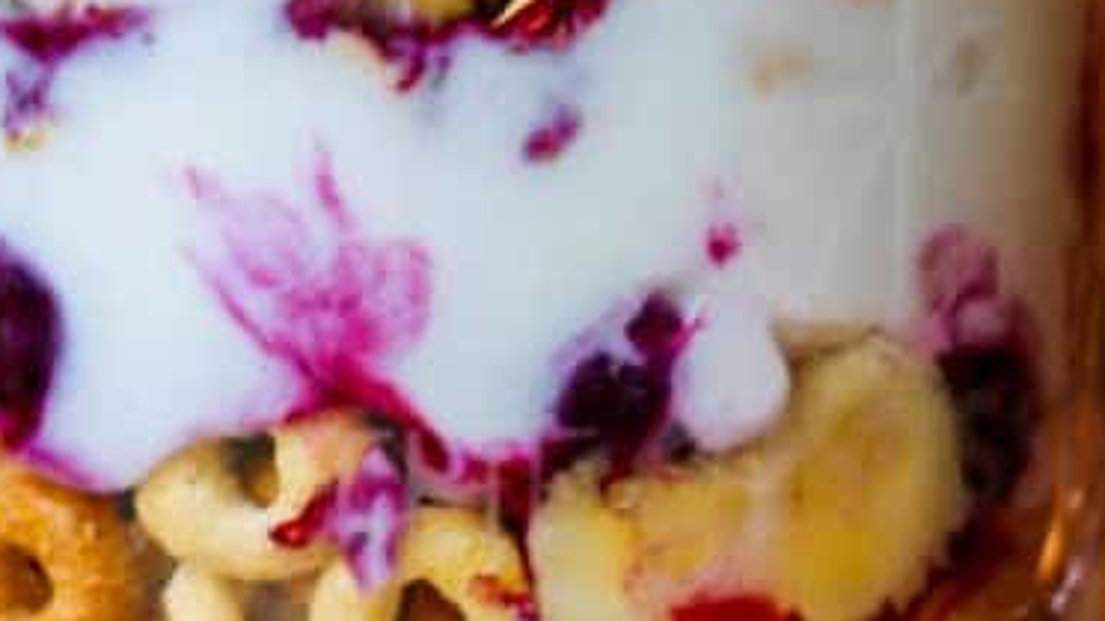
Prompt: depth from camera for the banana slice at 767,512
[a] 282 mm [b] 160 mm [c] 90 mm
Response: [a] 282 mm

